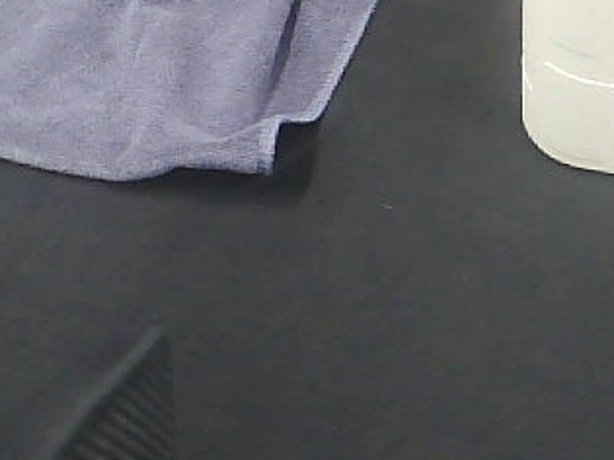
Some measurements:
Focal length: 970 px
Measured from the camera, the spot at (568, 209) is 16.9in away.
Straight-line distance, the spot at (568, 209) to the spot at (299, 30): 6.9in.
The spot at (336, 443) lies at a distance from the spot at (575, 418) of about 3.6in.
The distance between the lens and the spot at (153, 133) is 18.1in.
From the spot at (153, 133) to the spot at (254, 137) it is 2.3in.
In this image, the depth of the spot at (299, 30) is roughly 20.1in.
